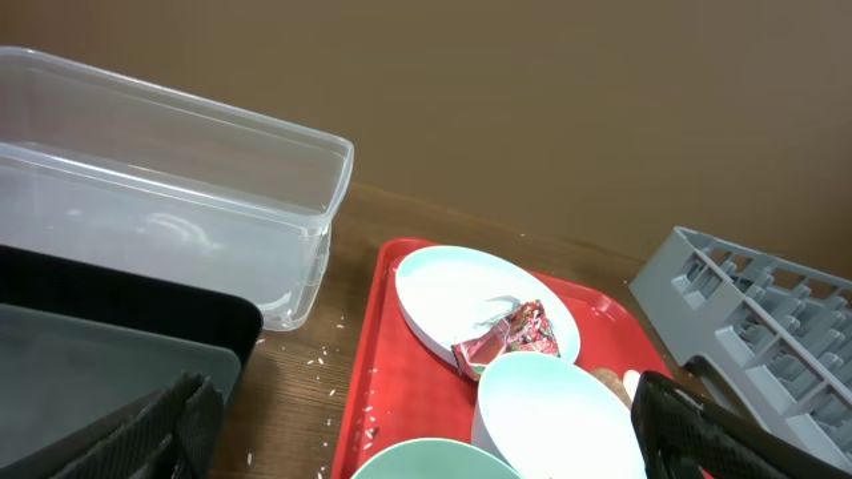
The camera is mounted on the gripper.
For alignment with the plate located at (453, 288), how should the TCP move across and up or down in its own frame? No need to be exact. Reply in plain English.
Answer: In the gripper's frame, pointing the fingers straight at the plate located at (453, 288) calls for a shift of 3 centimeters to the right and 16 centimeters down.
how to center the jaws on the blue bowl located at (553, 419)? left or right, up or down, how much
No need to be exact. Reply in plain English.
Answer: The gripper is lined up with the blue bowl located at (553, 419) once it moves 9 centimeters to the right and 18 centimeters down.
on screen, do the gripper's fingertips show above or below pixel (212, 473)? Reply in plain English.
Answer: The gripper's fingertips appear above pixel (212, 473) in the image.
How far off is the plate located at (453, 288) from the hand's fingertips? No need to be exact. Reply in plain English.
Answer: Measured at the fingertips, my distance to the plate located at (453, 288) is 34 centimeters.
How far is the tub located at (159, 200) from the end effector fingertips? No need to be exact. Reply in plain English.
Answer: The Euclidean distance from the gripper fingertips to the tub located at (159, 200) is 25 centimeters.
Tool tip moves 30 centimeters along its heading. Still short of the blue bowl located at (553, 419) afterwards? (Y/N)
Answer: N
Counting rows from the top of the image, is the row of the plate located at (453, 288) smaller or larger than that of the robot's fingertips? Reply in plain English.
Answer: The row number is smaller for the plate located at (453, 288).
